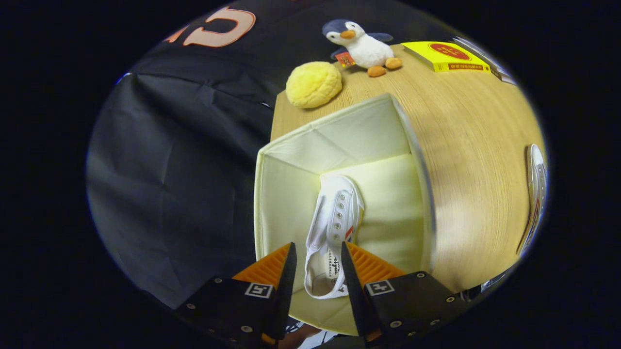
Prompt: Please give distance of the yellow round plush near 314,83 from the cream fabric storage box near 339,131. Report lengths in millimetres.
Response: 247 mm

Prompt: Please give distance of pixel 348,63 from pixel 378,200. Report lengths in millimetres.
Response: 405 mm

Prompt: Please give distance of pixel 218,273 from pixel 220,107. Report lengths in millimetres.
Response: 976 mm

Prompt: Please give distance of pixel 239,137 from pixel 384,198. Report lengths in millimetres.
Response: 813 mm

